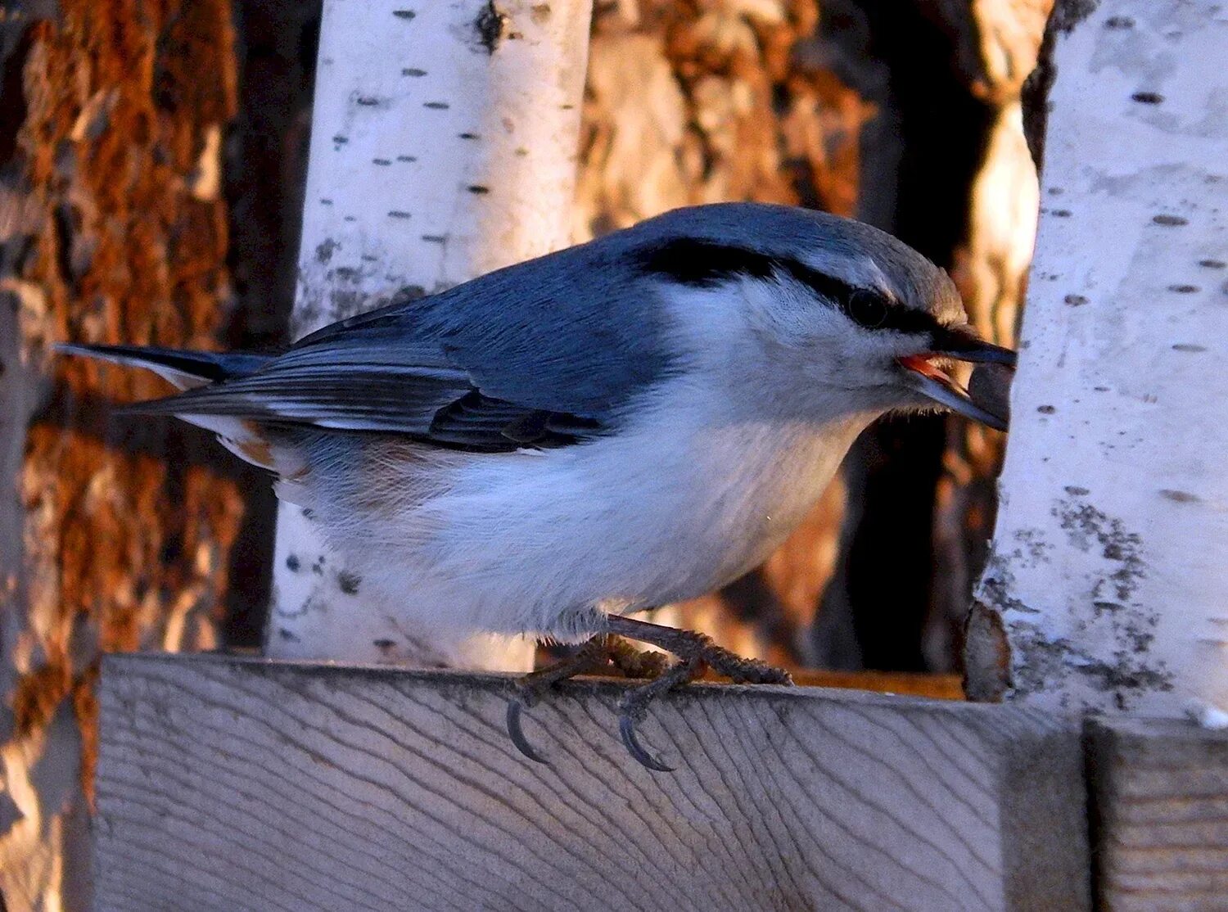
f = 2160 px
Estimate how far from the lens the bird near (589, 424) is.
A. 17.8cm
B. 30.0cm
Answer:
B. 30.0cm
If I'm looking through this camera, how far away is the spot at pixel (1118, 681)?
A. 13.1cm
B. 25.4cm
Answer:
B. 25.4cm
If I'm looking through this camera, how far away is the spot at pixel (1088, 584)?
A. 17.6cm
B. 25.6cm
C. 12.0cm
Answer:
B. 25.6cm
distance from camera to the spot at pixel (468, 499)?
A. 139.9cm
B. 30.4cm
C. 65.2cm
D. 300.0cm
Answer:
B. 30.4cm
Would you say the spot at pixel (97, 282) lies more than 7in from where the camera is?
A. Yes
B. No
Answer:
A. Yes
